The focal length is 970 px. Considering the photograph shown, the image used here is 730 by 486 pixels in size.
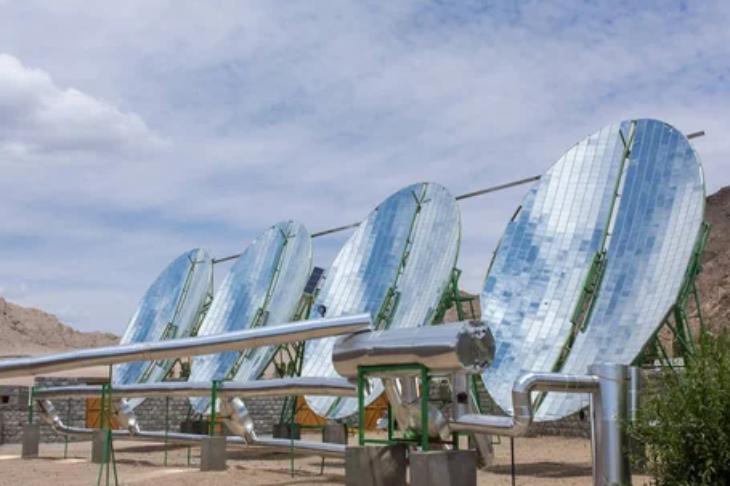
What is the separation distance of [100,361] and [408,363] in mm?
6964

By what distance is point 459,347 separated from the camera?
1613 cm

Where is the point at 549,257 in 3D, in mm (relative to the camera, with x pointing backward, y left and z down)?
(-23932, -4539, 357)

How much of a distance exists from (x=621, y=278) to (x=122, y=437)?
16.2 meters

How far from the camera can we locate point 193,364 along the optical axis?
35.5 metres

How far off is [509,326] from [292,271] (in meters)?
12.7

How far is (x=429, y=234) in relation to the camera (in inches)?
1139

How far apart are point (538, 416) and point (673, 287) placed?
3.91 m

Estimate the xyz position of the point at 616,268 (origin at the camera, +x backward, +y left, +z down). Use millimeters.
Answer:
(-22486, -5815, 595)

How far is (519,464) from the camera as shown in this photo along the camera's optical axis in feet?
78.5

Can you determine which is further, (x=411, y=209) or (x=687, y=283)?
(x=411, y=209)

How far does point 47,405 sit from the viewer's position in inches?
1275

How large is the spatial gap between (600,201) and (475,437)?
21.4ft

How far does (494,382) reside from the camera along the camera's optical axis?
71.3ft

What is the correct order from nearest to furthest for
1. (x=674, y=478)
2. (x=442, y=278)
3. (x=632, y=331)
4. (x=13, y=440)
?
1. (x=674, y=478)
2. (x=632, y=331)
3. (x=442, y=278)
4. (x=13, y=440)

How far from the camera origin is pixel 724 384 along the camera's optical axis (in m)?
15.8

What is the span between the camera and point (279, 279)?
113 ft

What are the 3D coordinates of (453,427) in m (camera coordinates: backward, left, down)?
(-18.21, -1.66, 3.47)

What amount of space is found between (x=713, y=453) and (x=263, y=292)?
70.8ft

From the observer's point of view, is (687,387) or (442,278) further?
(442,278)

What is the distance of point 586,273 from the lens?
23020 mm

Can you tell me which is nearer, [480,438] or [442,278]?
[480,438]

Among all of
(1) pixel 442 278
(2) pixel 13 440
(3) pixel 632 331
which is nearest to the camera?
(3) pixel 632 331
